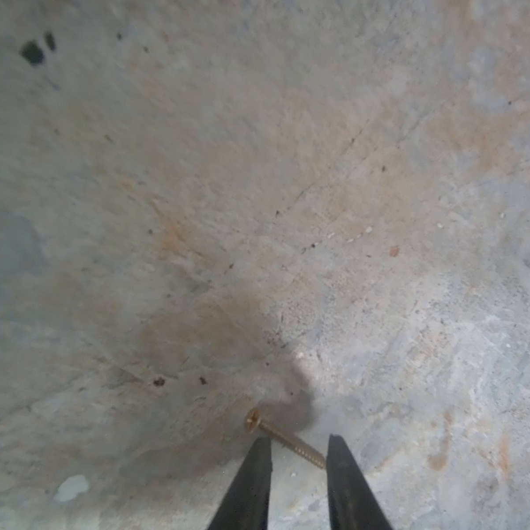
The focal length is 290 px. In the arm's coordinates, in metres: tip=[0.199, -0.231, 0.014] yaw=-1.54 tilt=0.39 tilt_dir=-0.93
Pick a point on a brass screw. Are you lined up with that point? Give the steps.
Brass screw: pixel (288, 442)
Going straight down, the gripper lands at: (286, 430)
Gap right in the picture ≈ 0.000 m
Gap up in the picture ≈ -0.005 m
Picture right, in the arm's axes = (cos(yaw), sin(yaw)) = (cos(-1.54), sin(-1.54)) = (0.031, -1.000)
Picture up, in the arm's axes = (-sin(yaw), cos(yaw)) = (1.000, 0.031)
Move = gap right × picture right + gap up × picture up = 0.000 × (0.031, -1.000) + (-0.005) × (1.000, 0.031) = (-0.005, 0.000) m
Target = tip + move = (0.199, -0.231) + (-0.005, 0.000) = (0.194, -0.231) m
Length of the move = √((-0.005)² + 0.000²) = 0.005 m
Lined up (within 0.02 m)? 0.005 < 0.02, so yes
